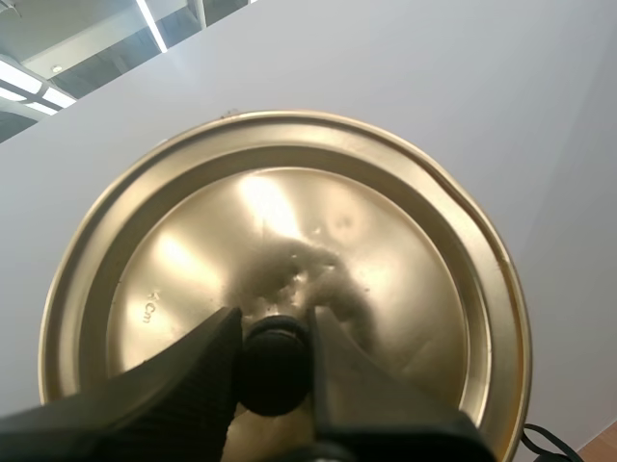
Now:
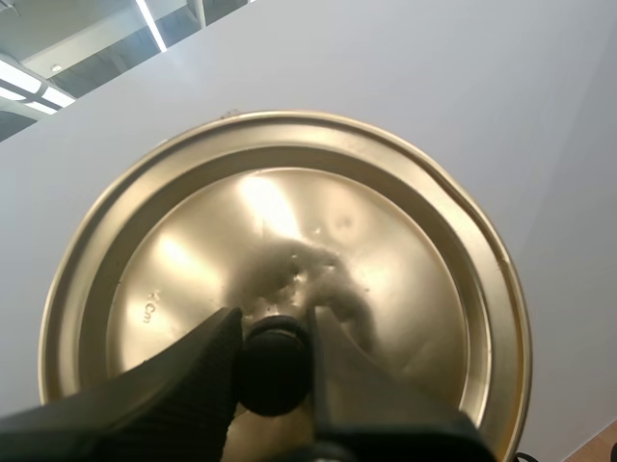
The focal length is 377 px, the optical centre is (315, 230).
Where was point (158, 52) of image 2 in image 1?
[159, 53]
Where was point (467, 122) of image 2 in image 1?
[467, 123]
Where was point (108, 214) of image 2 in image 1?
[107, 214]
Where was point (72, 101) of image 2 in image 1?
[73, 102]
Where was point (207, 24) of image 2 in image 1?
[208, 25]
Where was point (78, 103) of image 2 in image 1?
[78, 104]
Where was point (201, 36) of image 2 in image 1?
[201, 36]
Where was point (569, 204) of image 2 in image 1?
[570, 205]
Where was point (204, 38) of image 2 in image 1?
[205, 38]
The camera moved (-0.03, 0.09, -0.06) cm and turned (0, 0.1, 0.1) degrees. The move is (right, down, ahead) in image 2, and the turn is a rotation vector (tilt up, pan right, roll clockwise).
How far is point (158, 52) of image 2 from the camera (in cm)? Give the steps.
Match in image 1: (159, 53)
Lens distortion: small
With the camera's turn undone = (159, 53) rotated by (0, -0.1, -0.1) degrees = (158, 53)
Disparity in y = 53 - 52 = 1 px, too small to triangulate
Depth: about 37.1 cm
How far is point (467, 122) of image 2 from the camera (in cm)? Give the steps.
Match in image 1: (467, 123)
Lens distortion: small
With the camera's turn undone = (467, 123) rotated by (0, -0.1, -0.1) degrees = (466, 123)
Disparity in x = 466 - 467 = -1 px, too small to triangulate
Depth: about 46.6 cm
